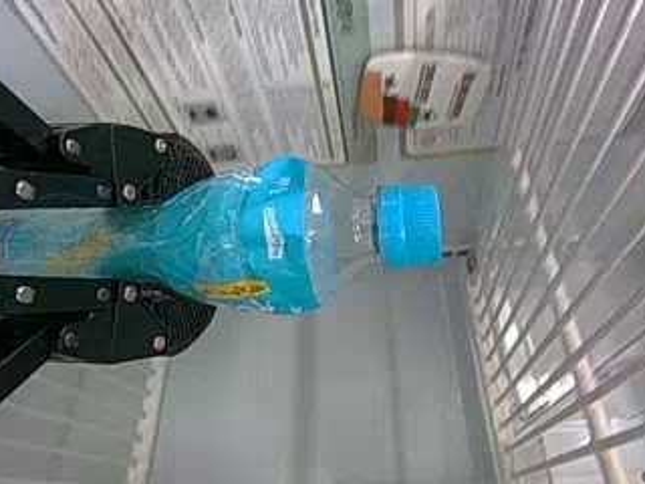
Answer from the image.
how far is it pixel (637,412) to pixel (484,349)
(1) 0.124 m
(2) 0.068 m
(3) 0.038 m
1
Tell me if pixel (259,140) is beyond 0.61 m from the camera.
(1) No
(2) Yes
1
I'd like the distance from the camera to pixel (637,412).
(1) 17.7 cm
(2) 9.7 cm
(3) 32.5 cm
3
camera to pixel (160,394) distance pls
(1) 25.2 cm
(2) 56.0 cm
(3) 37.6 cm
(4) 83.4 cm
3
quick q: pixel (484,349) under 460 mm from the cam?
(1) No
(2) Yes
2
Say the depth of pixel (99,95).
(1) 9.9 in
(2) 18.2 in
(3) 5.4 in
1
